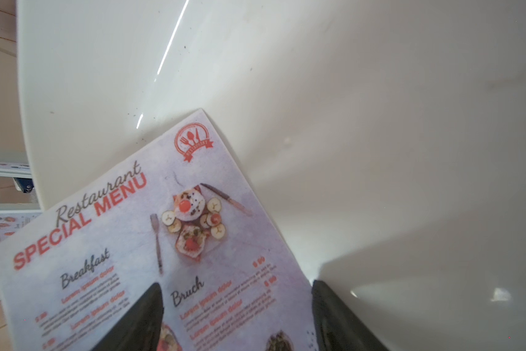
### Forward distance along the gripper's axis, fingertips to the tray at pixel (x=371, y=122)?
13 millimeters

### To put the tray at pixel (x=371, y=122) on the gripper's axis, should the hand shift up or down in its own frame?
up

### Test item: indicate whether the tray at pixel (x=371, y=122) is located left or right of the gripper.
right

